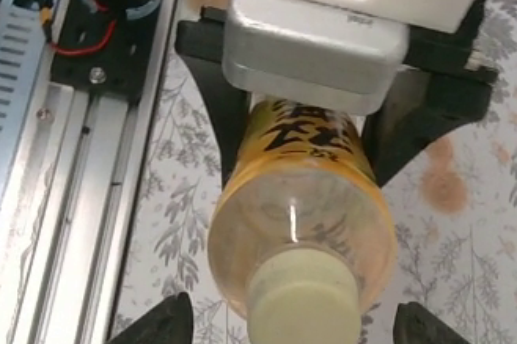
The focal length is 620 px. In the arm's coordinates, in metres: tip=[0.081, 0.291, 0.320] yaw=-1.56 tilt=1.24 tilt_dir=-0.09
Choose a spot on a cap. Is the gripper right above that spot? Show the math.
Cap: at (300, 308)
Spot straight below the gripper: (283, 320)
Error right in the picture ≈ 0.003 m
Error up in the picture ≈ 0.003 m
Picture right, in the arm's axes = (cos(yaw), sin(yaw)) = (cos(-1.56), sin(-1.56)) = (0.011, -1.000)
Picture up, in the arm's axes = (-sin(yaw), cos(yaw)) = (1.000, 0.011)
Move = error right · picture right + error up · picture up = 0.003 · (0.011, -1.000) + 0.003 · (1.000, 0.011) = (0.003, -0.003) m
New position = tip + move = (0.081, 0.291) + (0.003, -0.003) = (0.084, 0.288) m
Distance to move = √(0.003² + (-0.003)²) = 0.004 m
Lined up (within 0.02 m)? 0.004 < 0.02, so yes
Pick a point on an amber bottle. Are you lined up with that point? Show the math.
Amber bottle: at (304, 215)
Spot straight below the gripper: (283, 320)
Error right in the picture ≈ 0.009 m
Error up in the picture ≈ 0.036 m
Picture right, in the arm's axes = (cos(yaw), sin(yaw)) = (cos(-1.56), sin(-1.56)) = (0.011, -1.000)
Picture up, in the arm's axes = (-sin(yaw), cos(yaw)) = (1.000, 0.011)
Move = error right · picture right + error up · picture up = 0.009 · (0.011, -1.000) + 0.036 · (1.000, 0.011) = (0.036, -0.009) m
New position = tip + move = (0.081, 0.291) + (0.036, -0.009) = (0.117, 0.282) m
Distance to move = √(0.036² + (-0.009)²) = 0.037 m
Lined up (within 0.02 m)? 0.037 ≥ 0.02, so no
